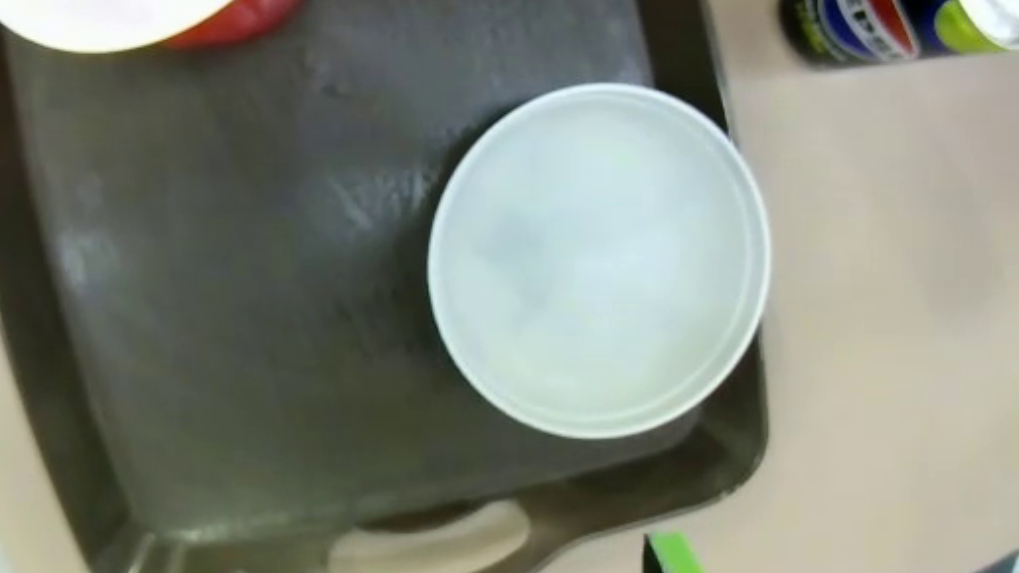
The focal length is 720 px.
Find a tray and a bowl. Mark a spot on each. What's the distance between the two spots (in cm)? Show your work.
Tray: pixel (247, 303), depth ≈ 26.4 cm
Bowl: pixel (599, 257), depth ≈ 24.5 cm
Difference in the image plane ≈ 12.8 cm
Depth difference = 26.4 − 24.5 = 1.9 cm
Total distance = √(difference in the image plane² + depth difference²) = √(12.8² + 1.9²) = 12.9 cm
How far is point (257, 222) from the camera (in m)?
0.258
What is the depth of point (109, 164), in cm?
25.2
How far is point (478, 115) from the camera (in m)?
0.251
